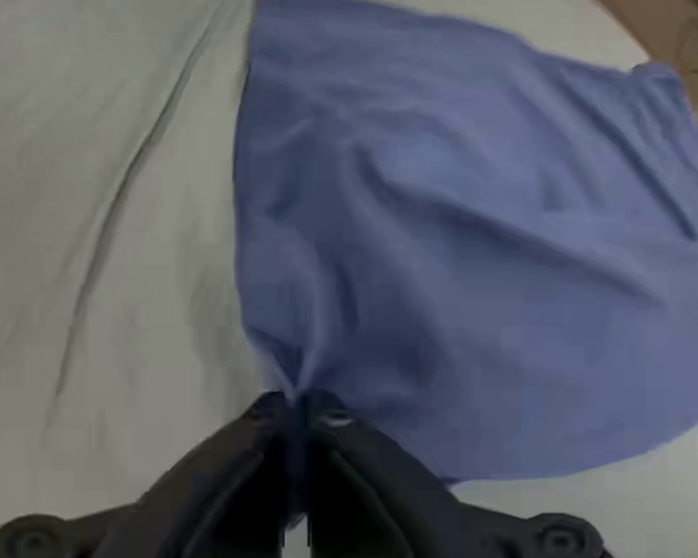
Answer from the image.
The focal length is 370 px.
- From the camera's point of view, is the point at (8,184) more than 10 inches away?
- no
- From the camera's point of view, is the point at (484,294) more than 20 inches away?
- no
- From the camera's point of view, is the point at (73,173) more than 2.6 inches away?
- yes
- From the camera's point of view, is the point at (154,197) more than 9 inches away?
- no
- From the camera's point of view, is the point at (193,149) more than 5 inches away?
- yes
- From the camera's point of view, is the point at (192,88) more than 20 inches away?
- no
